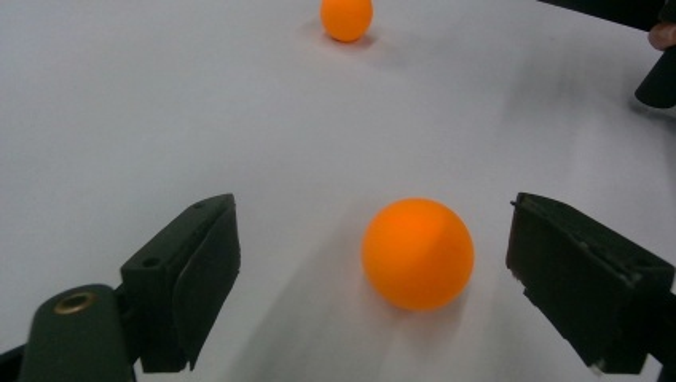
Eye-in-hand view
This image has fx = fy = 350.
**Question:** depth of the surface at (x=72, y=180)
Measure in centimetres.
**Answer:** 16.1 cm.

**Question:** How far is the surface at (x=165, y=233) from where the picture was taken? Measure in centimetres.
**Answer:** 7.3 cm.

**Question:** How far would I have to move to get from the surface at (x=413, y=288) to the surface at (x=72, y=180) in a straight line? Measure in centimetres.
**Answer:** 16.1 cm.

**Question:** Which is further into the scene, the surface at (x=413, y=288) or the surface at (x=24, y=183)?
**Answer:** The surface at (x=24, y=183).

**Question:** Estimate how far from the lens the surface at (x=515, y=339) is. Measure in centimetres.
**Answer:** 13.1 cm.

